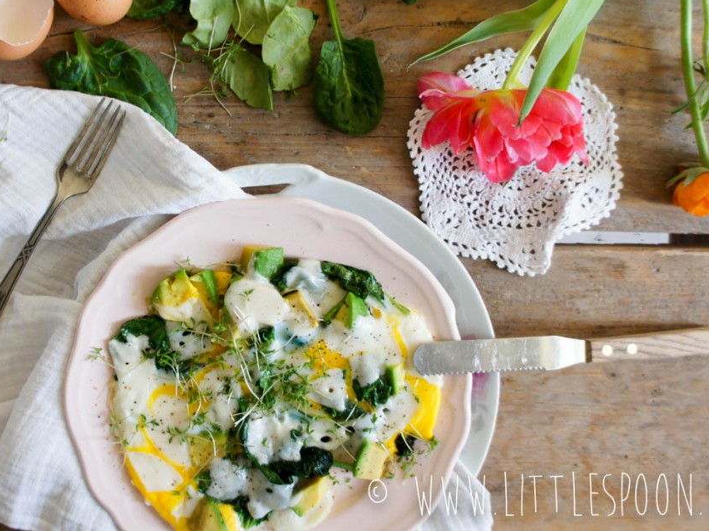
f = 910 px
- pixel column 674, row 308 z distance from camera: 664 millimetres
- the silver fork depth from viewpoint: 623 millimetres
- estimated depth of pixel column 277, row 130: 652 millimetres
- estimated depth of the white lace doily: 645 millimetres
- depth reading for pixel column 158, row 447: 594 millimetres
